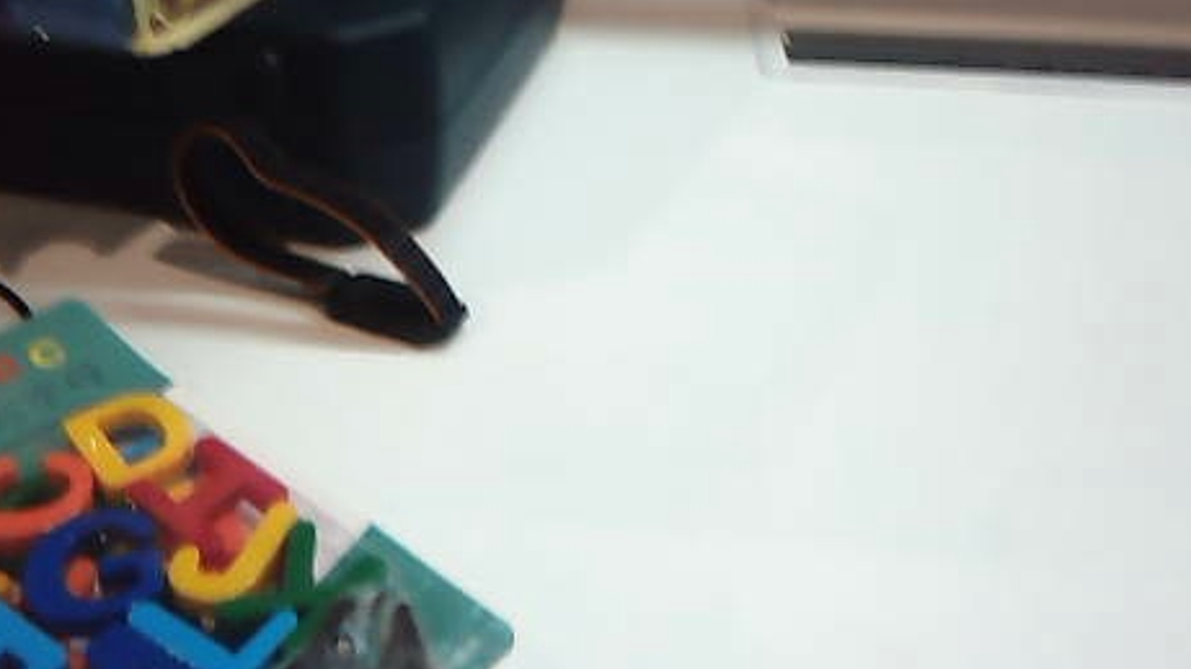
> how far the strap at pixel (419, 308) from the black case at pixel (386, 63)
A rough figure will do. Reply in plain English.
Somewhere around 9 cm.
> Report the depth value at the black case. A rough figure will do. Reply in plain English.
Roughly 42 cm from the viewpoint.
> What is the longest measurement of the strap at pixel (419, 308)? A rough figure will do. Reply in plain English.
It comes to about 12 cm.
